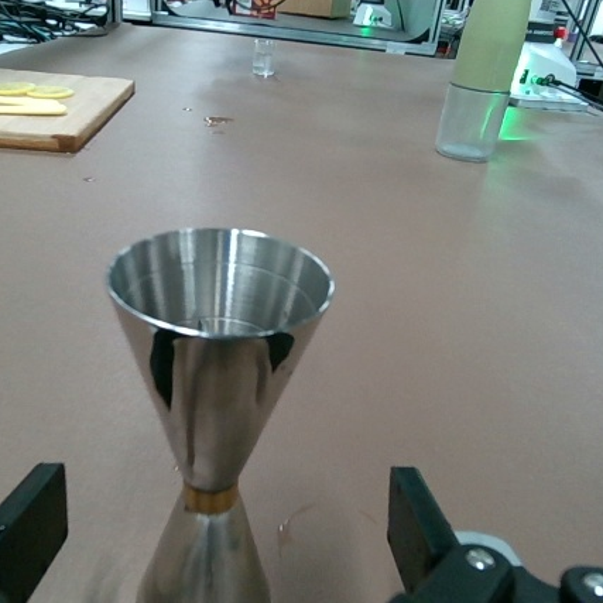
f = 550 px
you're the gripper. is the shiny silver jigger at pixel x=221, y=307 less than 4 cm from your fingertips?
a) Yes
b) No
b
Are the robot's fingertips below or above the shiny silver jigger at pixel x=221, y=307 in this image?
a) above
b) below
b
